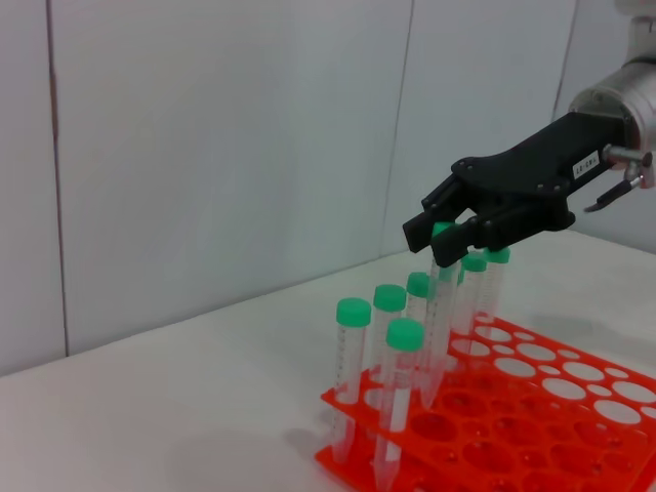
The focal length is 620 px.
distance from camera to the test tube at x=440, y=309 (inches)	15.5
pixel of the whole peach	Not in this picture
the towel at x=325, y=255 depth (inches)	Not visible
the spot at x=365, y=354 depth estimate (inches)	21.6
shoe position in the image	Not found
rack (x, y)	x=482, y=411
